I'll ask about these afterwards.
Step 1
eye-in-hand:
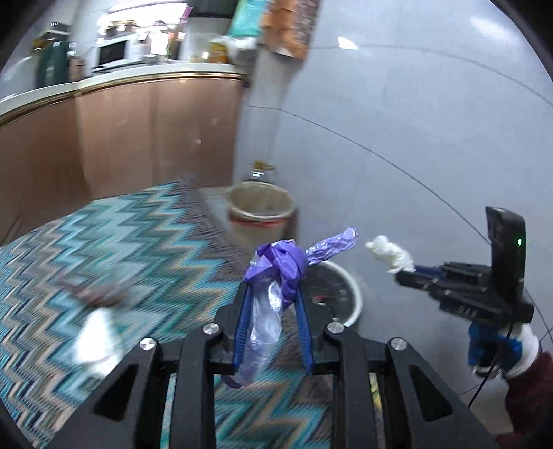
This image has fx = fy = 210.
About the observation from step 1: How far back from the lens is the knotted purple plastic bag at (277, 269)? 12.1 cm
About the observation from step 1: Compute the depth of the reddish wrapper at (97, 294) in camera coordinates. 17.9 cm
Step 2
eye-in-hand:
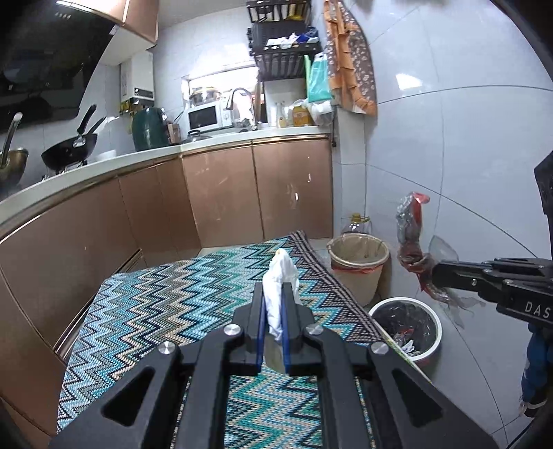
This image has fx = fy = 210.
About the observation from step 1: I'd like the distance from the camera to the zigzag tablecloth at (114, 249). 25.8 cm
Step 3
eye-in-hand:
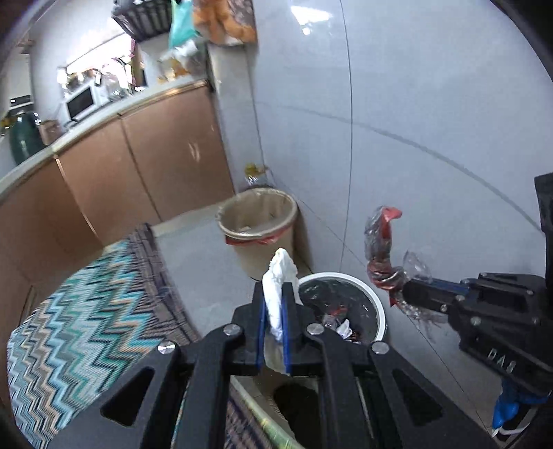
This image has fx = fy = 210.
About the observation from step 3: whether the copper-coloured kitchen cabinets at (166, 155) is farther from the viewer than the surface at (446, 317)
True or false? true
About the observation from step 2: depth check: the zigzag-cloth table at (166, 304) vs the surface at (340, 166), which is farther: the surface at (340, 166)
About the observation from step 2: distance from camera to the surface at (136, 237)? 73.0 cm
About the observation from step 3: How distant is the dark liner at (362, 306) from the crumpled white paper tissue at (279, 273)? 42.4 cm
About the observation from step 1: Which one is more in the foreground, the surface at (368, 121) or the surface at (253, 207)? the surface at (368, 121)
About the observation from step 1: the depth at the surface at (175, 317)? 20.8 cm
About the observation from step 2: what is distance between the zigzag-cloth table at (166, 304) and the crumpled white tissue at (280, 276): 37.2 cm
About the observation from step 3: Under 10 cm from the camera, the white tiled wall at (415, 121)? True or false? false
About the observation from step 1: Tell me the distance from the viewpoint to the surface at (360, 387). 4.5 cm
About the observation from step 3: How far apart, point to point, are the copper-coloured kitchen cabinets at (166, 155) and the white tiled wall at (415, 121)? 101.9 cm
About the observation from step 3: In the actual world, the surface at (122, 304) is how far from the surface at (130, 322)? 4.1 cm
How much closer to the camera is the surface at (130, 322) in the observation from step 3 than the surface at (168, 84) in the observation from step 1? 52.2 cm
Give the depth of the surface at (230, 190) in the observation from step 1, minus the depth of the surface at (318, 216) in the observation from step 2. -49.8 cm
